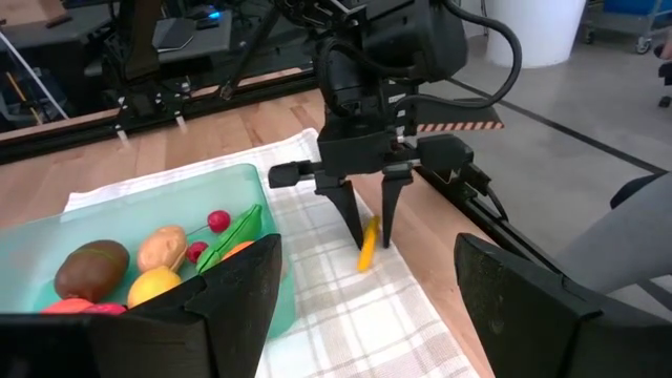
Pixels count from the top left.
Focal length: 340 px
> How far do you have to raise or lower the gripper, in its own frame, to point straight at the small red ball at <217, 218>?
Down by 4.1 inches
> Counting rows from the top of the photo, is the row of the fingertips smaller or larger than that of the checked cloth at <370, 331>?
Smaller
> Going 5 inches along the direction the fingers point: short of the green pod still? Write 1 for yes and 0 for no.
1
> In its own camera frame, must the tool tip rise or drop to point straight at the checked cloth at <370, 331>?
Down
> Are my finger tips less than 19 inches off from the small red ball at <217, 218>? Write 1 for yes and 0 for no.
1
